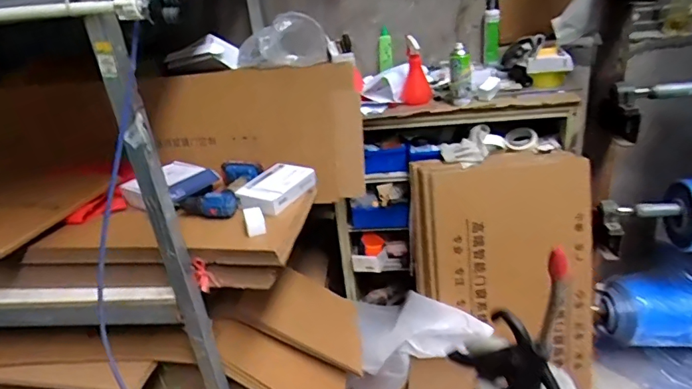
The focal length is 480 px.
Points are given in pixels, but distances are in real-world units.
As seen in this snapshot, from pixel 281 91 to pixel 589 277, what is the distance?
3.699 ft

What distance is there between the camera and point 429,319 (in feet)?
4.93

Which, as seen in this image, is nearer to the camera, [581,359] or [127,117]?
[127,117]

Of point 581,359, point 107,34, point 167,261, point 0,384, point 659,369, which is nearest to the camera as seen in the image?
point 107,34

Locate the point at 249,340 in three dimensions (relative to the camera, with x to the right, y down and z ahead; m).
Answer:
(-0.269, 0.408, 1.344)

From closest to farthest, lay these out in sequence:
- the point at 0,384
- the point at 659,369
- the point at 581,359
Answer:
the point at 0,384, the point at 581,359, the point at 659,369

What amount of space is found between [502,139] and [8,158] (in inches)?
68.83

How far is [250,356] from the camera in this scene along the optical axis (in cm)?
132.0

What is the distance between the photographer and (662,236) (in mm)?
1678

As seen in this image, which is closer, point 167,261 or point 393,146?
point 167,261

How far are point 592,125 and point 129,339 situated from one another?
1.51 m

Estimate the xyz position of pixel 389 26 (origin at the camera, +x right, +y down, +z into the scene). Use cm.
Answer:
(16.0, -61.8, 178.0)

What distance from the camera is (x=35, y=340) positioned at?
1.31 metres

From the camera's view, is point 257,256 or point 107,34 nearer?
point 107,34

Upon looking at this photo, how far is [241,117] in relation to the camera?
4.743 feet

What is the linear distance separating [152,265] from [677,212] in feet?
5.17

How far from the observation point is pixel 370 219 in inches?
66.72

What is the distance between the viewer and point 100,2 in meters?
0.81

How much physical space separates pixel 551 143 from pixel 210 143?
3.546 feet

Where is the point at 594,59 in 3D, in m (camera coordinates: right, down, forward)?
(0.779, -0.423, 1.511)

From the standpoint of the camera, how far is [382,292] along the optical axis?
1.94 m

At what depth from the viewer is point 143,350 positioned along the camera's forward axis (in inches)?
48.97

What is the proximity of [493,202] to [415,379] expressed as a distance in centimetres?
63.7
